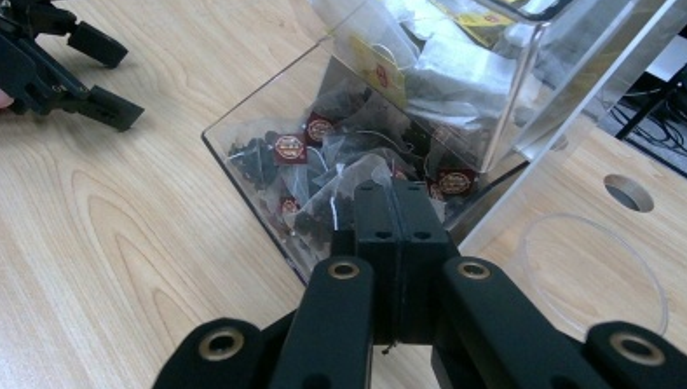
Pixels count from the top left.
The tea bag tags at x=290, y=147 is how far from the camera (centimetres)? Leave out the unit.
22.4
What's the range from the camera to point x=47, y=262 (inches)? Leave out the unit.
9.0
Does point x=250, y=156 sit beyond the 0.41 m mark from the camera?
No
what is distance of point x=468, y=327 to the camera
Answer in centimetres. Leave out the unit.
6.1
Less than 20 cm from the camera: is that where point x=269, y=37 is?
No
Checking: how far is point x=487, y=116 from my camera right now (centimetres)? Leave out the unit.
13.2
